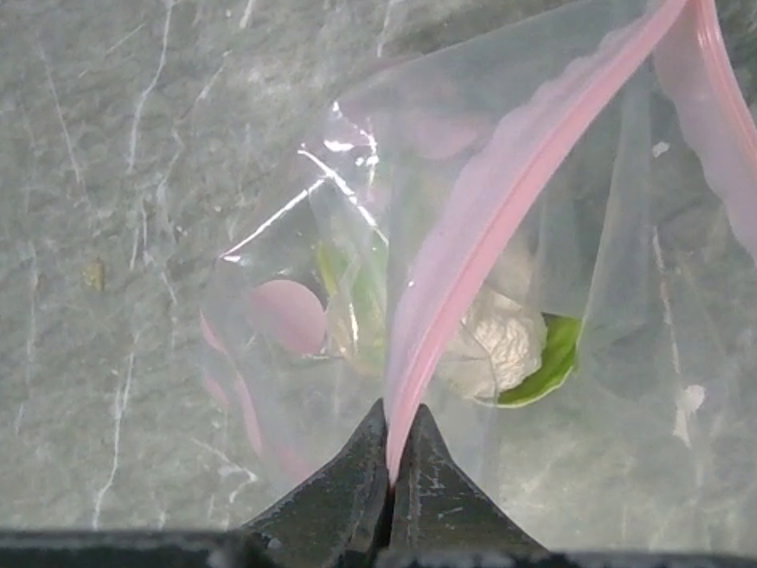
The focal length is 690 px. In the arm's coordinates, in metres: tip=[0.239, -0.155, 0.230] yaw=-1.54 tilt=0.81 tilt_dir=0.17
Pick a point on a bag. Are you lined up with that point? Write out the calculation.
Bag: at (532, 260)
Where the gripper would land if lowered vertically: (480, 332)
Error right in the image ≈ 0.025 m
Error up in the image ≈ 0.037 m
Image right, in the arm's axes = (cos(yaw), sin(yaw)) = (cos(-1.54), sin(-1.54)) = (0.031, -1.000)
Image up, in the arm's axes = (-sin(yaw), cos(yaw)) = (1.000, 0.031)
Move = error right × image right + error up × image up = 0.025 × (0.031, -1.000) + 0.037 × (1.000, 0.031) = (0.038, -0.024) m
New position = tip + move = (0.239, -0.155) + (0.038, -0.024) = (0.277, -0.179) m
Distance to move = √(0.038² + (-0.024)²) = 0.045 m
Lined up (within 0.02 m)? 0.045 ≥ 0.02, so no
